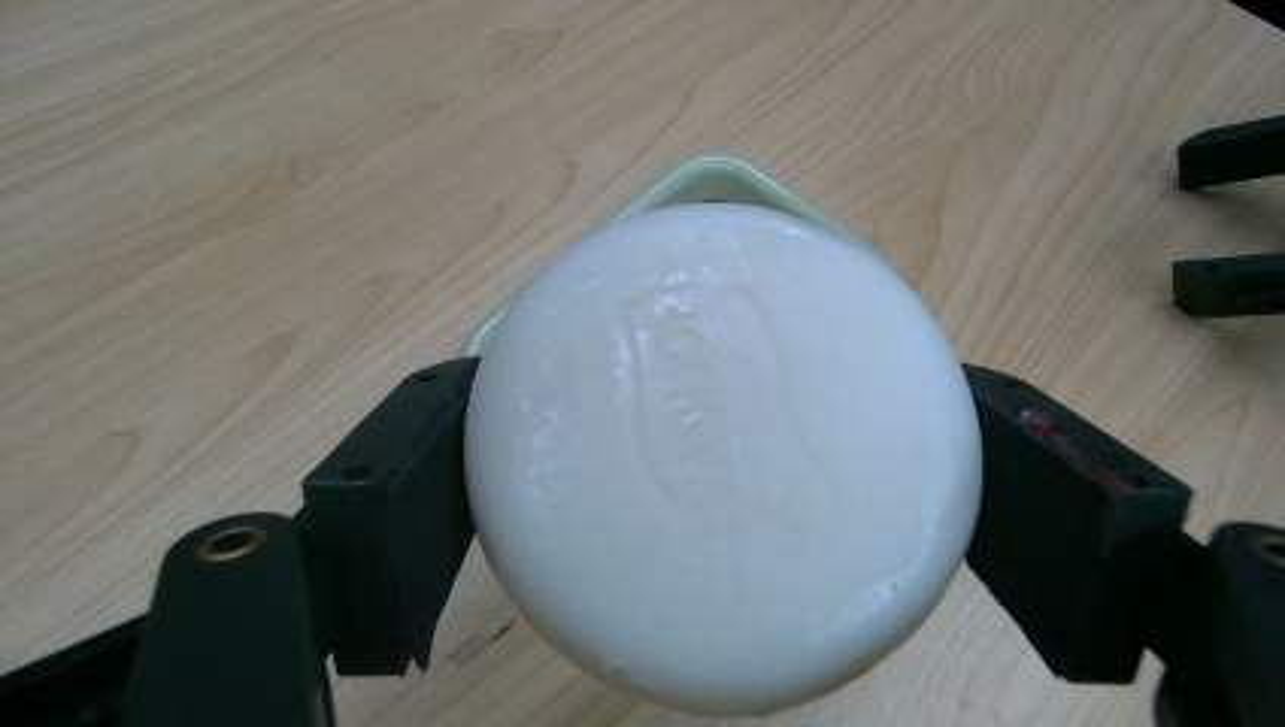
Seen from the camera, the round white soap bar lies at a depth of 0.074 metres.
A gripper closing on the round white soap bar needs an opening of about 0.060 metres.
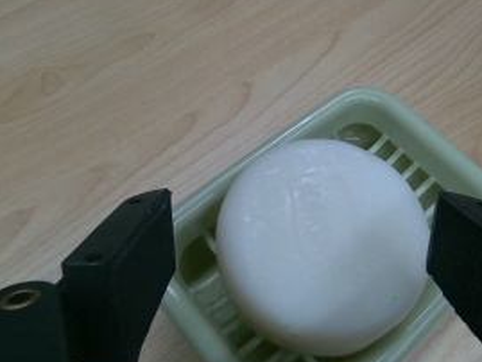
Seen from the camera, the round white soap bar lies at a depth of 0.112 metres.
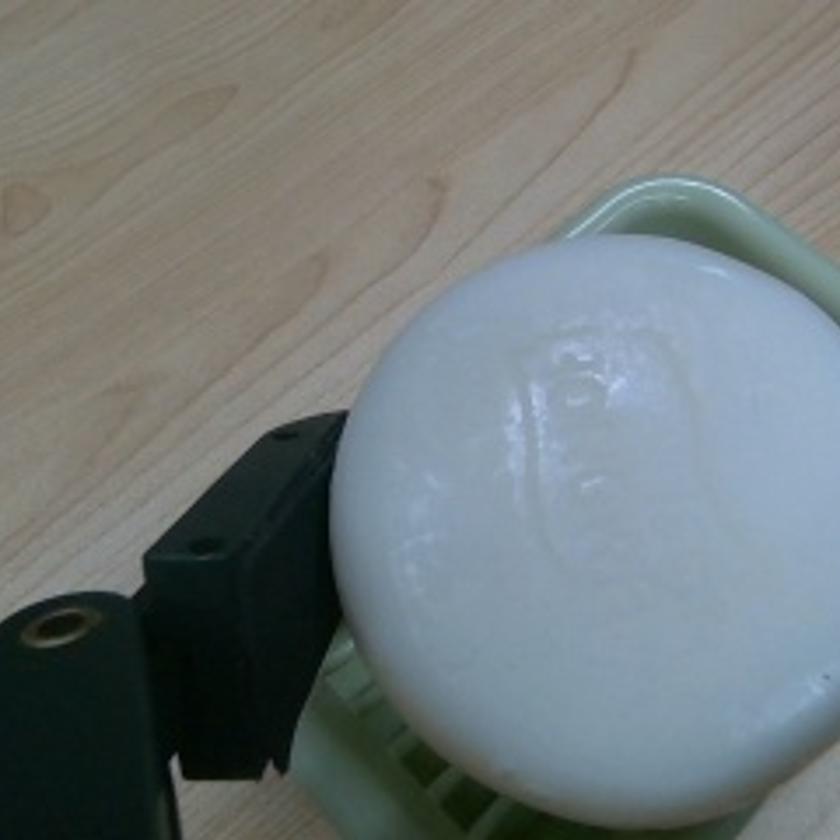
Seen from the camera, the round white soap bar lies at a depth of 0.074 metres.
